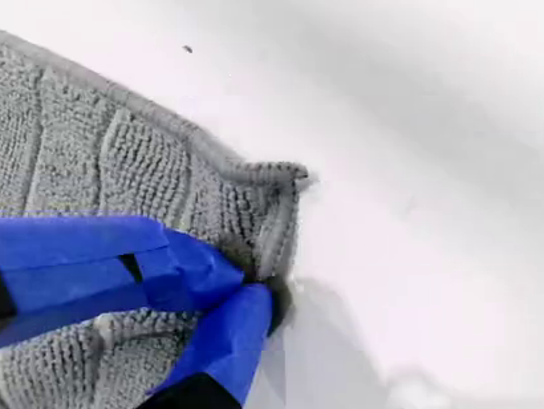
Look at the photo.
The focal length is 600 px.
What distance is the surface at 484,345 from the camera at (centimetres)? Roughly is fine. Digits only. 13
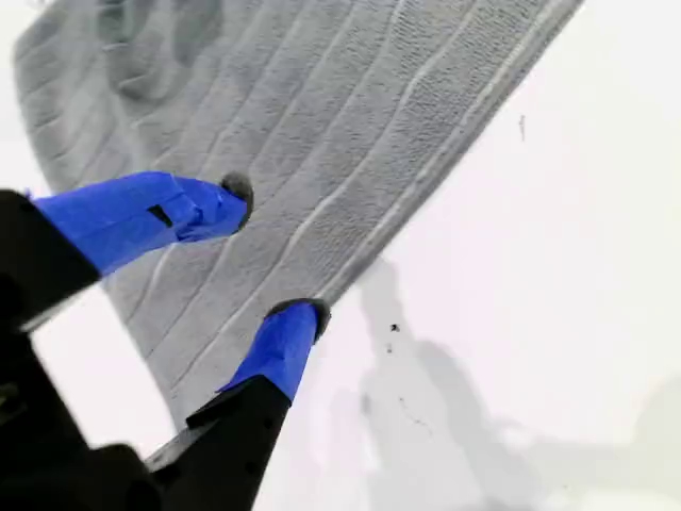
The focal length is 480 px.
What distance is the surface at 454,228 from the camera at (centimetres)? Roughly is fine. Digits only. 18
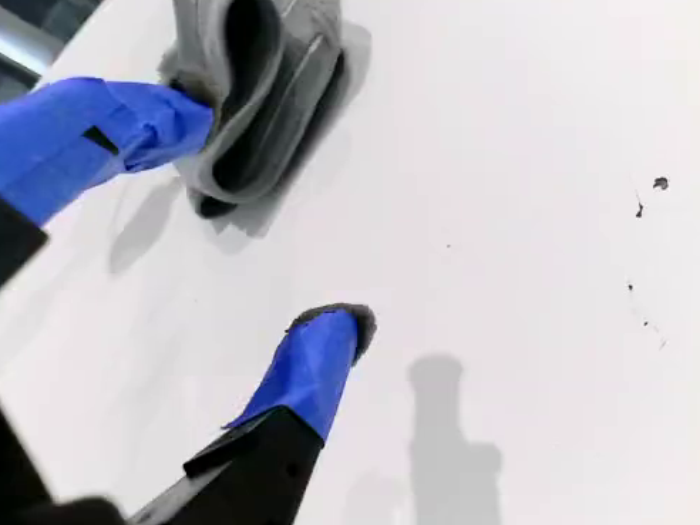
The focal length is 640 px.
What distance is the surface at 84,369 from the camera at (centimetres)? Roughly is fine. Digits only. 31
